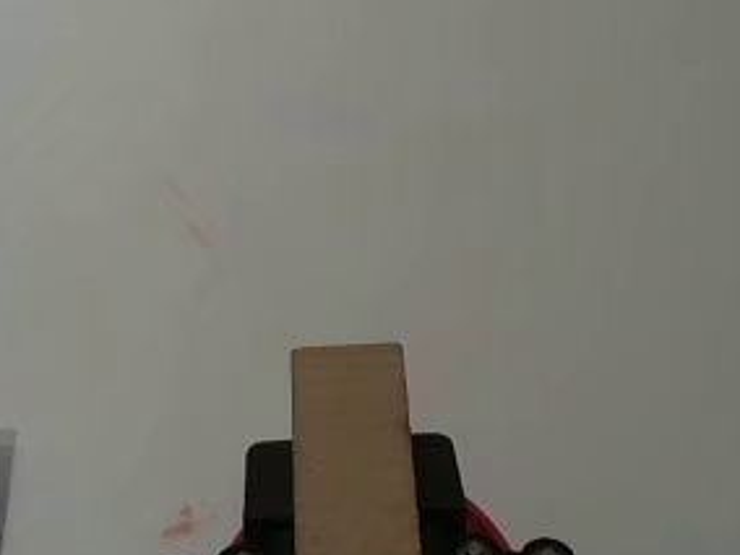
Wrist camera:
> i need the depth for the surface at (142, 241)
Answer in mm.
277 millimetres
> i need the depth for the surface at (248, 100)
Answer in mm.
306 millimetres
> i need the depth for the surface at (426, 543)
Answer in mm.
152 millimetres
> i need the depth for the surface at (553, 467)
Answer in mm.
254 millimetres
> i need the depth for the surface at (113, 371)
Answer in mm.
257 millimetres
